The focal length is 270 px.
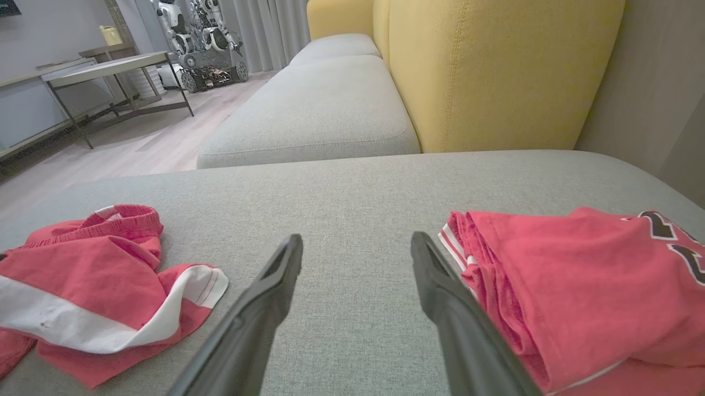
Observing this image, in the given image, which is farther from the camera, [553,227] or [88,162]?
[88,162]

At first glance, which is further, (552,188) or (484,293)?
(552,188)

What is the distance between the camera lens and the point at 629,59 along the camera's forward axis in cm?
43.3

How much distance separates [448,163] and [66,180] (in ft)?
6.72

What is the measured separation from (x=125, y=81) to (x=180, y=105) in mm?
947

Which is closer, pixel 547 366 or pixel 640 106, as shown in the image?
pixel 547 366

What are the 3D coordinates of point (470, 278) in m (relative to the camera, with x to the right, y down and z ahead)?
(0.092, 0.046, 0.212)

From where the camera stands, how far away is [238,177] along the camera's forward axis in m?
0.44

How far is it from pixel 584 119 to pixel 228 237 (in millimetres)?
679

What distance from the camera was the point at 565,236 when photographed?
0.21 metres

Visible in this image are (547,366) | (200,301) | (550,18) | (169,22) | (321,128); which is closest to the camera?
(547,366)

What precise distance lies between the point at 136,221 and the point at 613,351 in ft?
1.36

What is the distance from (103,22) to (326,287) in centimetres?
397.2

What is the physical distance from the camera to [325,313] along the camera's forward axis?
0.750 feet

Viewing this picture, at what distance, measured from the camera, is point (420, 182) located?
0.37 m

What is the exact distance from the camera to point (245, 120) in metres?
0.73

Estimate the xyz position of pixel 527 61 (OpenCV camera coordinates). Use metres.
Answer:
(0.300, -0.273, 0.454)

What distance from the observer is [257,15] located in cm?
308.6

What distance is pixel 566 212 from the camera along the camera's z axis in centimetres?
29.7

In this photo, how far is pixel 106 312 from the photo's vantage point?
19.7cm

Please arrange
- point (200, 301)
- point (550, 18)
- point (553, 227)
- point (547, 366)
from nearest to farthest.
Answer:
point (547, 366), point (553, 227), point (200, 301), point (550, 18)

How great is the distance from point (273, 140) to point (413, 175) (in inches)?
15.58

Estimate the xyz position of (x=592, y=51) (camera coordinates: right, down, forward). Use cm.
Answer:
(41.1, -29.0, 44.2)
